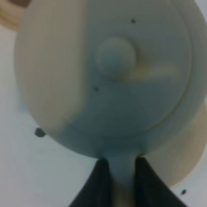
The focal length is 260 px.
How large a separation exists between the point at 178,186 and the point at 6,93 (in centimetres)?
18.9

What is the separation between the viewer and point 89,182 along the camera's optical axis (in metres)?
0.094

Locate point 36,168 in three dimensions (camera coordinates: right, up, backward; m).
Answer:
(-0.054, -0.053, -0.213)

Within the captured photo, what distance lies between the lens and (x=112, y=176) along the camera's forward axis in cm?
10.4

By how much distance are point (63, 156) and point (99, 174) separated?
0.414ft

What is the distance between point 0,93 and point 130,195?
13.3 centimetres

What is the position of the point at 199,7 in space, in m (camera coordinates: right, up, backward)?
(0.089, 0.089, -0.242)

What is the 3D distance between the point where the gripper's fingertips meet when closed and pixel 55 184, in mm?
118

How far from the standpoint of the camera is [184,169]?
10.30 inches

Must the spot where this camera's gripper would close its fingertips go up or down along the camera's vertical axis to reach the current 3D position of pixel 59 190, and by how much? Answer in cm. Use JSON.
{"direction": "down", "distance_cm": 4.2}

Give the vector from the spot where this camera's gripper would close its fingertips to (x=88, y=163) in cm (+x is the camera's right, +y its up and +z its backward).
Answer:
(-2.1, -2.1, -10.9)

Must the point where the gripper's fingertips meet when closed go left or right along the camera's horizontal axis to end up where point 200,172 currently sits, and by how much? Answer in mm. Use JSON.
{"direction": "right", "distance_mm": 96}

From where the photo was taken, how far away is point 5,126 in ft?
0.654

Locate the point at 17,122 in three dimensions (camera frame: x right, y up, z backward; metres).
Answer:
(-0.066, -0.015, -0.202)

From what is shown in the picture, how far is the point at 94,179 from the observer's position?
96mm

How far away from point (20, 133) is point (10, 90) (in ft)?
0.110

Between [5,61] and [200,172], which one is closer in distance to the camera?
[5,61]

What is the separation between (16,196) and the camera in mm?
211

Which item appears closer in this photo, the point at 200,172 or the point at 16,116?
the point at 16,116

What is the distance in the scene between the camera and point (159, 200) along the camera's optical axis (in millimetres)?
80

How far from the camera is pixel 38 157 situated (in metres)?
0.212

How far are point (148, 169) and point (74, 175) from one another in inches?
5.36

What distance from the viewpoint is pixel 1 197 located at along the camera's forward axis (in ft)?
0.677

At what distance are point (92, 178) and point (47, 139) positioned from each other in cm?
12.2
